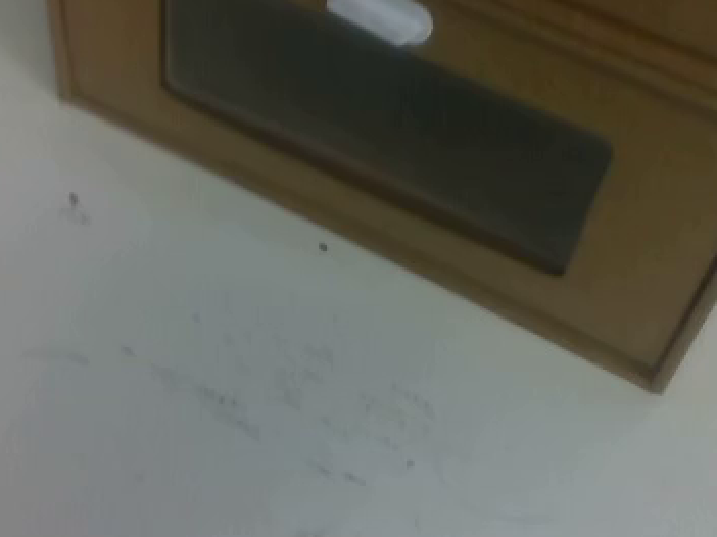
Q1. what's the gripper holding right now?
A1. nothing that can be seen

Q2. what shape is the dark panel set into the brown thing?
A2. roughly a long rectangle

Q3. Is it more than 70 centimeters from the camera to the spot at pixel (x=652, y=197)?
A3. no

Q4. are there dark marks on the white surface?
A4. yes, several

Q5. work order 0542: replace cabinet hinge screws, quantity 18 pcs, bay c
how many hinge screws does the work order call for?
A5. 18 pcs

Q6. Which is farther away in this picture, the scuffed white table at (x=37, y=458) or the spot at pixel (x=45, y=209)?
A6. the spot at pixel (x=45, y=209)

